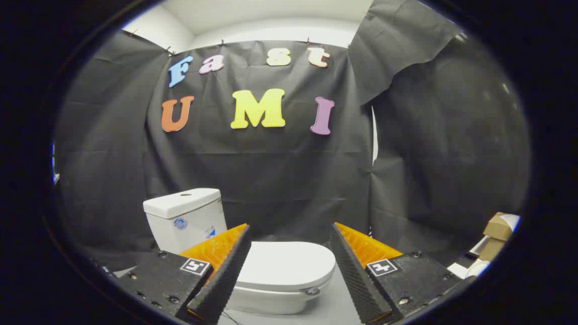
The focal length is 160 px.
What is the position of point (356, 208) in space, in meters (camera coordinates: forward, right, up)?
(1.055, 0.484, -0.379)

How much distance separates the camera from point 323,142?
1106mm

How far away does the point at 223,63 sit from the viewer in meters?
0.986

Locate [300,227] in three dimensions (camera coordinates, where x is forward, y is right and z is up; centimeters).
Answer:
(113.2, 8.4, -56.7)

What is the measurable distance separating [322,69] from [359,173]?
38.06 inches

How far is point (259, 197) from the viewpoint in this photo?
1.109m

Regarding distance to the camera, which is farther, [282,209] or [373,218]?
[282,209]

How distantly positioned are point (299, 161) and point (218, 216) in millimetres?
674

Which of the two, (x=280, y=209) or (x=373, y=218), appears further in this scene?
(x=280, y=209)

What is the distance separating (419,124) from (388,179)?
450 mm

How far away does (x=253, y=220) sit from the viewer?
3.673 ft

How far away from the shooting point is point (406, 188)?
635 millimetres

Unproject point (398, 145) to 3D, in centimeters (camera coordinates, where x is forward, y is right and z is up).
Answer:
(69.8, 57.2, 10.1)

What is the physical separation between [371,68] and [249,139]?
38.60 inches

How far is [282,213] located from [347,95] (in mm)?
1118

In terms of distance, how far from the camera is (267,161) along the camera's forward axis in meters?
1.089

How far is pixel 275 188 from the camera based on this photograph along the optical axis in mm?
1111

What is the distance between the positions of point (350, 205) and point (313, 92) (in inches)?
38.63

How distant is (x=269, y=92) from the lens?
1039mm

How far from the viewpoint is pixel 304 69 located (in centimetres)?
105.0
